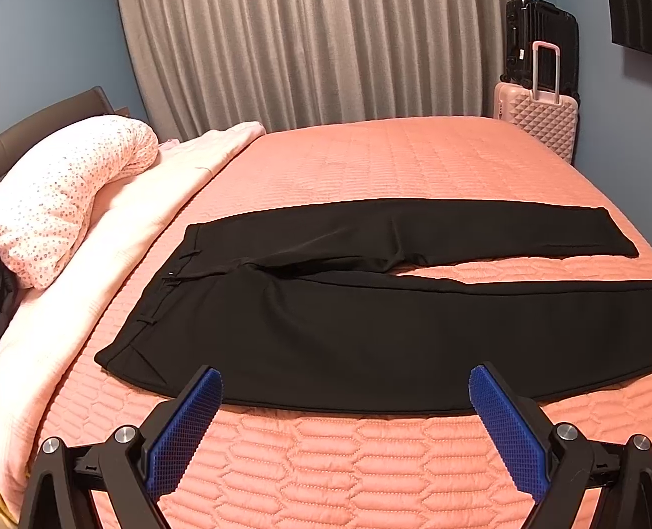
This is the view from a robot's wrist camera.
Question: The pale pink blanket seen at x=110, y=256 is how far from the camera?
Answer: About 59.0 cm from the camera.

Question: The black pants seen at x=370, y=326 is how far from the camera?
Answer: About 37.5 cm from the camera.

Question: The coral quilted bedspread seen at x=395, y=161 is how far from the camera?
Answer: About 80.6 cm from the camera.

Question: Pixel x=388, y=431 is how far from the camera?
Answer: About 26.9 cm from the camera.

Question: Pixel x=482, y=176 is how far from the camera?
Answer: About 67.8 cm from the camera.

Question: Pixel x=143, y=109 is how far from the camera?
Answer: About 177.1 cm from the camera.

